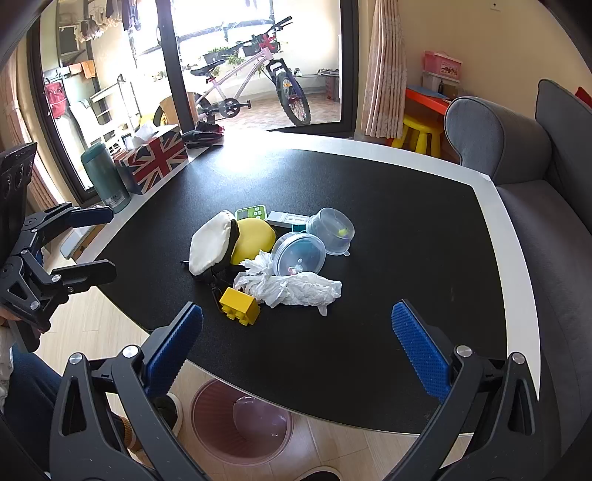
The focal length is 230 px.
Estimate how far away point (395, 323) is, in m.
0.107
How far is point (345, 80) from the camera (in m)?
1.203
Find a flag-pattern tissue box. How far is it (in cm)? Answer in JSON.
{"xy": [149, 161], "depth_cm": 40.7}
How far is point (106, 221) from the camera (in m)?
0.181
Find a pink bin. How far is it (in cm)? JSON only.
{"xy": [242, 422], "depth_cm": 45.4}
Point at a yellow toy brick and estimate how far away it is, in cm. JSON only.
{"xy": [239, 305], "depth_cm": 20.6}
